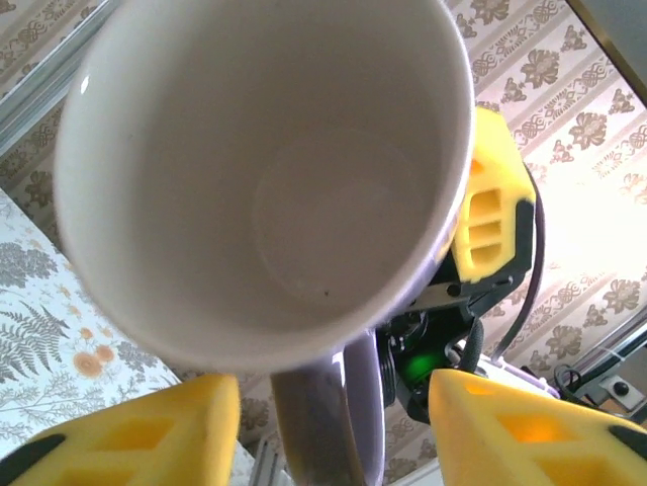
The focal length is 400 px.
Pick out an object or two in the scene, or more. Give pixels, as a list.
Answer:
- purple handle [329,405]

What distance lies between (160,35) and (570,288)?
813 millimetres

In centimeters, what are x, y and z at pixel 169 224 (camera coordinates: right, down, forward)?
(-4.3, -0.5, 10.6)

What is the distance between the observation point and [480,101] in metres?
0.689

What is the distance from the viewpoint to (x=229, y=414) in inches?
3.39

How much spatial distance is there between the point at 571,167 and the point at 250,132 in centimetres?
74.6

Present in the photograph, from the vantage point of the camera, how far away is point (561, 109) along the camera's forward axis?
2.265ft

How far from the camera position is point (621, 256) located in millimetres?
721

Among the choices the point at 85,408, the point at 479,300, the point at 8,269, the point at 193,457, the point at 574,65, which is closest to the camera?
the point at 193,457

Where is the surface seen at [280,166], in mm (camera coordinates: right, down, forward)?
(-16, -26, 136)

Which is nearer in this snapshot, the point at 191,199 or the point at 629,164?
the point at 191,199

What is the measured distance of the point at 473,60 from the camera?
683 mm

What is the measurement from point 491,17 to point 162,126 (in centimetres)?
74.8

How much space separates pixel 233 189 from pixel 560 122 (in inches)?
29.39

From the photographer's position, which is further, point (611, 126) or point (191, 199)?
point (611, 126)

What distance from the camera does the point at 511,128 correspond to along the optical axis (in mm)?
693

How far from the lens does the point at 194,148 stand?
116 mm

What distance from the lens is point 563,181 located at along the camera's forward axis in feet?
2.313
